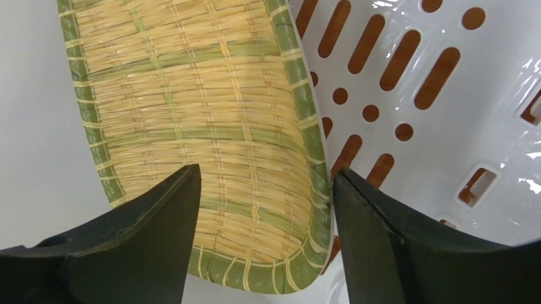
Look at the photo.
Measured from the camera, the closer of the surface at (440,70) and the surface at (166,209) is the surface at (166,209).
Of the surface at (317,157) and the greenish woven-look plate at (191,85), the one farther from the camera is the greenish woven-look plate at (191,85).
The camera is separated from the surface at (109,293) by 2.7 inches.
